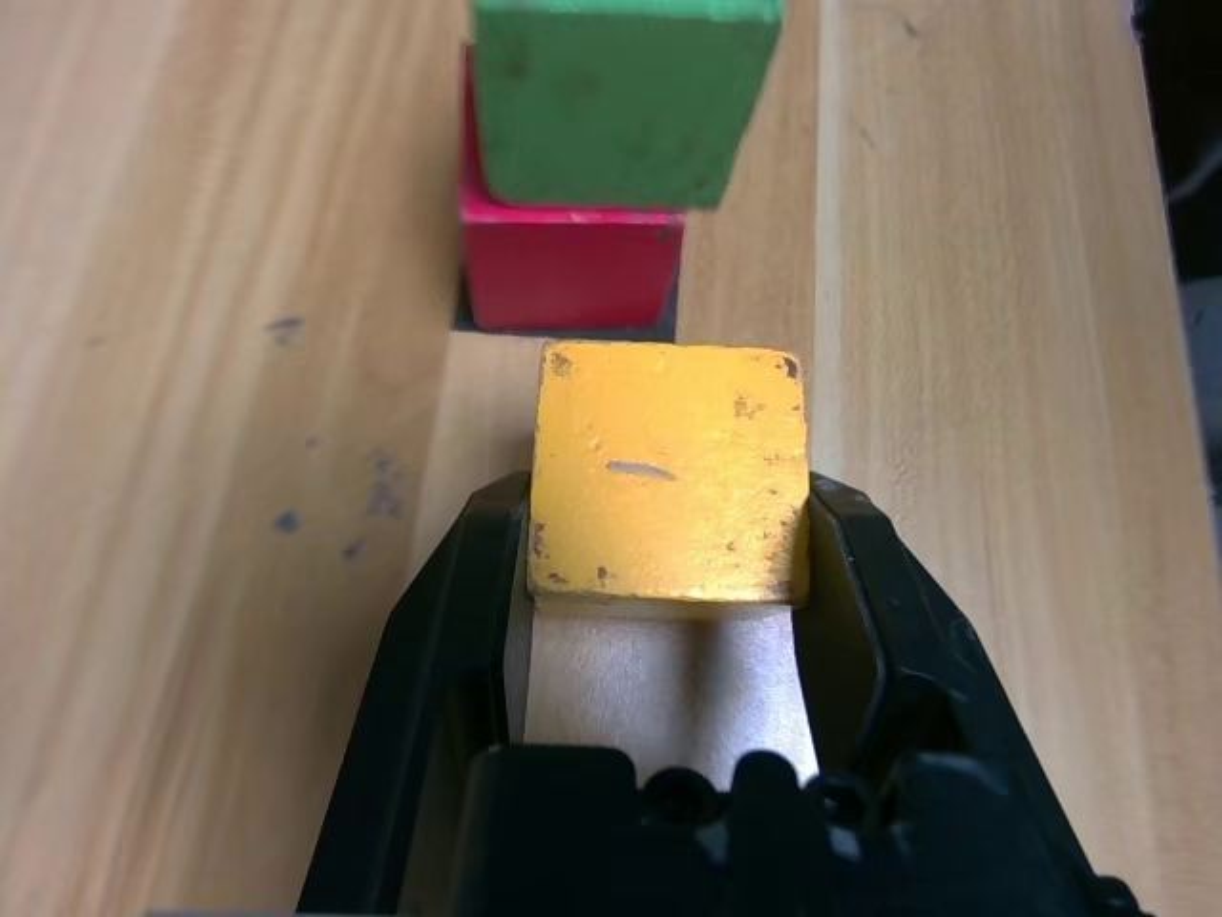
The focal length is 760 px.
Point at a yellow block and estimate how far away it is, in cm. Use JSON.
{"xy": [673, 478], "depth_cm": 10.9}
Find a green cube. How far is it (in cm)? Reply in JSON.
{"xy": [613, 104], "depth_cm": 10.8}
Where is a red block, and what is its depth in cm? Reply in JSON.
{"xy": [545, 266], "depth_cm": 14.2}
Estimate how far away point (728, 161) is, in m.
0.120
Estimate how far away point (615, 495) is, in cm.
10.8
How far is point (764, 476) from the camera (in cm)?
11.0
